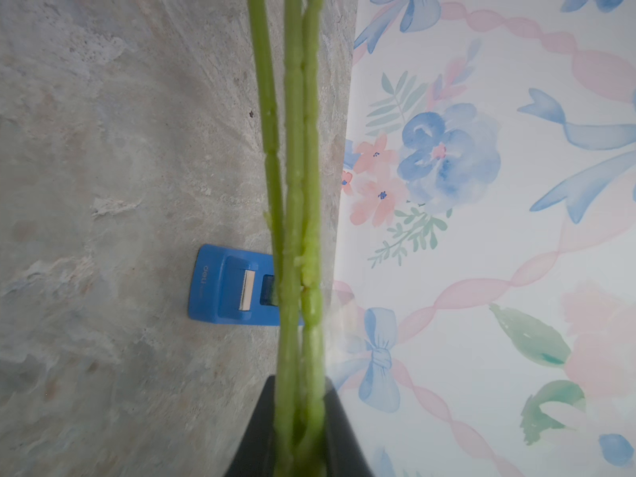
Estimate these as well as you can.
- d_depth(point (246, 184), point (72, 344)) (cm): 10.5
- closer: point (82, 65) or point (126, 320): point (82, 65)
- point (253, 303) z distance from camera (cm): 19.7
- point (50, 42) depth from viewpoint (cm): 11.2
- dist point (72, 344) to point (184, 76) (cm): 15.9
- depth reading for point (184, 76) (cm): 17.1
